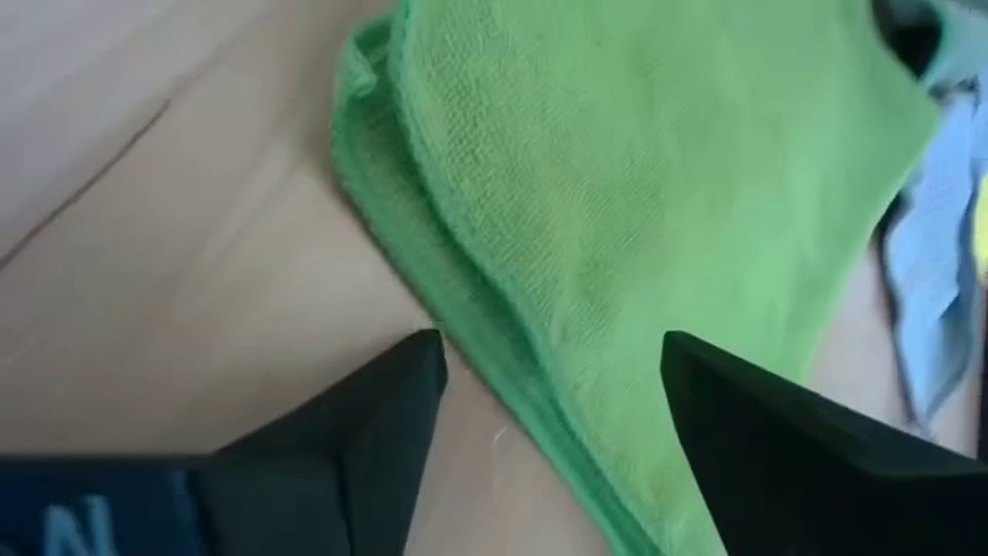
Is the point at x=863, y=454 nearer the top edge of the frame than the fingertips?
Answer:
No.
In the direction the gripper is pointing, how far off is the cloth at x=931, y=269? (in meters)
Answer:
Around 0.214 meters.
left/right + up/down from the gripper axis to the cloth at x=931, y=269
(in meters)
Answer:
Right: 0.275 meters / down: 0.054 meters.
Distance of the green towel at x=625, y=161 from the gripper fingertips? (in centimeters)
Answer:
Around 6.2 centimeters.
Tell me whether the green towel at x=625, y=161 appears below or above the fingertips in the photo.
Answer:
Above.
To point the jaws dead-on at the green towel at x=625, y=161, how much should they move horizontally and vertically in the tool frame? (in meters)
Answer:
Right: 0.024 meters / up: 0.038 meters.
